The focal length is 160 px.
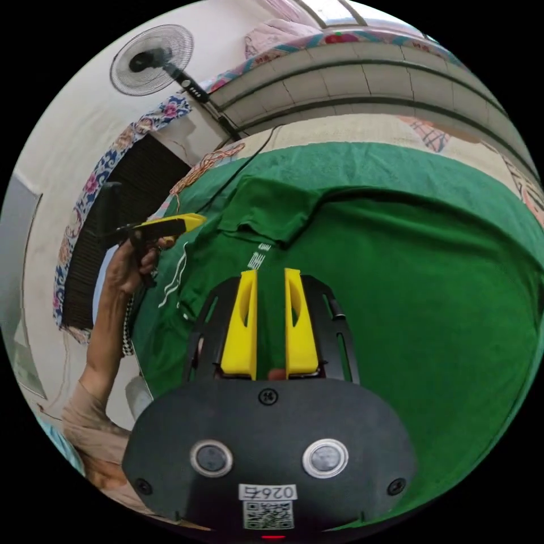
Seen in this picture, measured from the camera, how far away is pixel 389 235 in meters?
0.17

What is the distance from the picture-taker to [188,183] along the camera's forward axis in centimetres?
61.2

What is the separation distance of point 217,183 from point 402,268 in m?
0.55

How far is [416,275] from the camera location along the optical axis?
145 mm

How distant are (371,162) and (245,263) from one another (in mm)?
297

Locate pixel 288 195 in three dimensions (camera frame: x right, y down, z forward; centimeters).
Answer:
(2.6, -13.9, 26.1)

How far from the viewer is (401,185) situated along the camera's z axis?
0.588ft

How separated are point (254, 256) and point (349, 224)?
16.3cm

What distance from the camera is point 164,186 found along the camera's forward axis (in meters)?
0.84

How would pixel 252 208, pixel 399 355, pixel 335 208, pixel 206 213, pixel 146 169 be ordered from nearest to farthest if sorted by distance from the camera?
pixel 399 355
pixel 335 208
pixel 252 208
pixel 206 213
pixel 146 169

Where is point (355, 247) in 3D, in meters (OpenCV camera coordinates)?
(0.109, -0.036, 0.195)

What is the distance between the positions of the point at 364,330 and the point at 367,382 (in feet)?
0.21

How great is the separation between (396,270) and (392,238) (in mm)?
45

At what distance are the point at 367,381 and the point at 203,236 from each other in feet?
1.27

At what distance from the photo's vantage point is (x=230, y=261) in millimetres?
293

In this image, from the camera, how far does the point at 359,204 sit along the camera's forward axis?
0.20 meters

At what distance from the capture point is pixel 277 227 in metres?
0.27

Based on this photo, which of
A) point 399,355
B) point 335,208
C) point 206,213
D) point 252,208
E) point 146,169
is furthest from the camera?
point 146,169

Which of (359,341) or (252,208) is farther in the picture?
(252,208)

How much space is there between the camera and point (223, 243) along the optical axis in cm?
31.9

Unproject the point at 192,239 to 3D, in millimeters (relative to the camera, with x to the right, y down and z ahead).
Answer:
(-238, -101, 427)

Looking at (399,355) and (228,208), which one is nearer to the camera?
(399,355)

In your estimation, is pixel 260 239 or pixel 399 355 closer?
pixel 399 355
